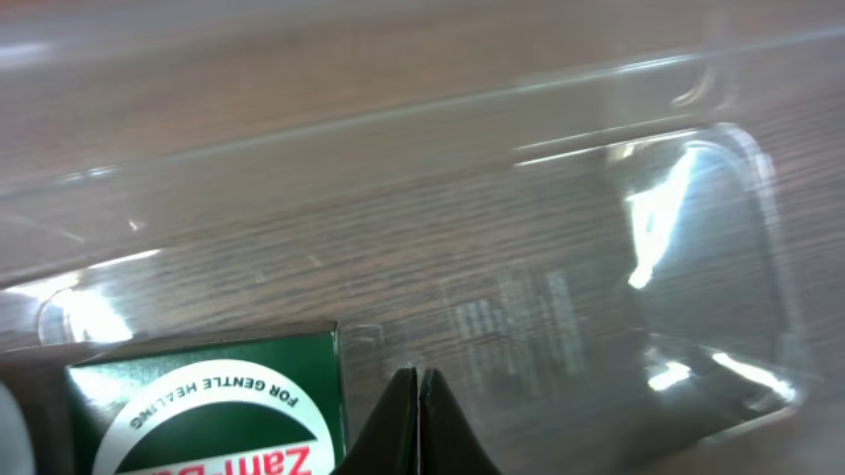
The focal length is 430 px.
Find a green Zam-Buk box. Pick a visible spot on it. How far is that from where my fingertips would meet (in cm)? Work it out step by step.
Where the fingertips would meet: pixel (420, 390), depth: about 9.5 cm
Green Zam-Buk box: pixel (194, 407), depth: about 10.5 cm
Ahead = object depth - fingertip depth = 10.5 - 9.5 = 1.0 cm
Right of the fingertips: about -5.6 cm
Down from the fingertips: about 0.8 cm
Distance = sqrt(ahead^2 + right^2 + down^2) = sqrt(1.0^2 + (-5.6)^2 + 0.8^2) = 5.7 cm
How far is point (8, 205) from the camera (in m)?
0.130
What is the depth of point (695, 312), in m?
0.156
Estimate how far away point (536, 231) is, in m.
0.150
